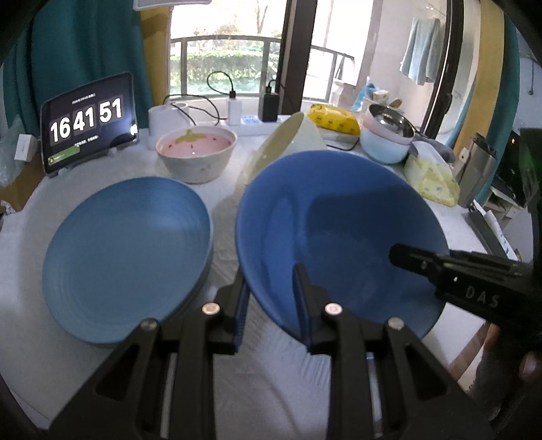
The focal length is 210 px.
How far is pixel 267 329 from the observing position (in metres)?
0.156

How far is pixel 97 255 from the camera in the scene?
0.559 ft

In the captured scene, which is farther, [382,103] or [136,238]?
[382,103]

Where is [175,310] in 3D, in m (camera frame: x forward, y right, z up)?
(0.119, -0.062, -0.062)

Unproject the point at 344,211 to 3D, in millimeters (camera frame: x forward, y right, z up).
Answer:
(198, 75, 7)

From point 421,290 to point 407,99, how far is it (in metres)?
2.692

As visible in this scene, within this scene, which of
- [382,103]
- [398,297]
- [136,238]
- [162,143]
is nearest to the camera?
[398,297]

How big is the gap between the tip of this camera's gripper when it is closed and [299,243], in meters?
0.062

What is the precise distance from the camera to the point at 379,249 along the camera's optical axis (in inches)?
7.22

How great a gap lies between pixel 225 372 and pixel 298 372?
0.057 meters

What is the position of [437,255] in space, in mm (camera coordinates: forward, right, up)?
(101, 109, -24)

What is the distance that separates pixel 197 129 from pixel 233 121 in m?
0.117

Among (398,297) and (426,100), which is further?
(426,100)

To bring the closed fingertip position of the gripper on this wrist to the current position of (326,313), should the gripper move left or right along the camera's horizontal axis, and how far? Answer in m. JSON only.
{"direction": "right", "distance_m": 0.024}

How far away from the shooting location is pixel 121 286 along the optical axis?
0.153m

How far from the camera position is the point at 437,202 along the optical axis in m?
0.320

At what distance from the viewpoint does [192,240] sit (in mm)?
189

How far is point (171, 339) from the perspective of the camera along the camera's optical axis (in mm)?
66

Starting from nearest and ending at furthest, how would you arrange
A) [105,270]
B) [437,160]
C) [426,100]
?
[105,270], [437,160], [426,100]

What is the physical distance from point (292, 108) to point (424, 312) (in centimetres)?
62.3

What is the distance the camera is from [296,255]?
7.01 inches

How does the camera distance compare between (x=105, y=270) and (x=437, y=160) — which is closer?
(x=105, y=270)

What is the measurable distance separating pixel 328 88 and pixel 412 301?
2439 mm

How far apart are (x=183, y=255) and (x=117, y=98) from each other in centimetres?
40.3

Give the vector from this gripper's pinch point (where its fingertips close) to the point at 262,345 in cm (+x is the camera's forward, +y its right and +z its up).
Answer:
(1.4, -0.6, -6.7)

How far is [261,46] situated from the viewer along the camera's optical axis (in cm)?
143.6

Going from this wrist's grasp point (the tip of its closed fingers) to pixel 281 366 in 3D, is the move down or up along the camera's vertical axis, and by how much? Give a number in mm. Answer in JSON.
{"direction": "down", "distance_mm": 81}
